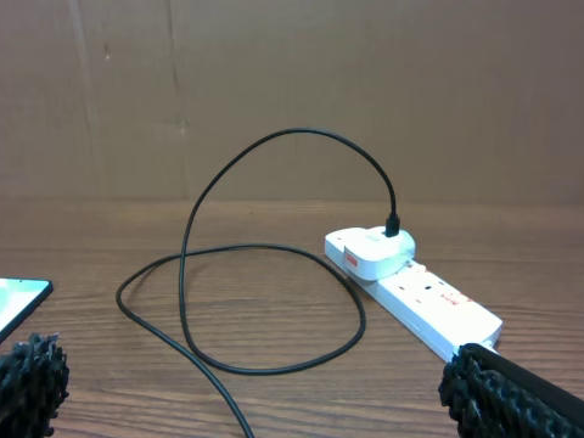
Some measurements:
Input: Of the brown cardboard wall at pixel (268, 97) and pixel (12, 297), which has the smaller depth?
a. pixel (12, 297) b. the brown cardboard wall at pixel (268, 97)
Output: a
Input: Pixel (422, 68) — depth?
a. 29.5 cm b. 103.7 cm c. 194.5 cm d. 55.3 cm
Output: d
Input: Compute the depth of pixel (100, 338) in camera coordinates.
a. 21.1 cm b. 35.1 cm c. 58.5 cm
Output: b
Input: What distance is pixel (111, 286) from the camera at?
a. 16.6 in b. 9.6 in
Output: a
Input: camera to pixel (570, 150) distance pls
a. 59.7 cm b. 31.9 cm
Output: a
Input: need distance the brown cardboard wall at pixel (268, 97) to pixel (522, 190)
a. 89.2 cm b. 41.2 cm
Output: b
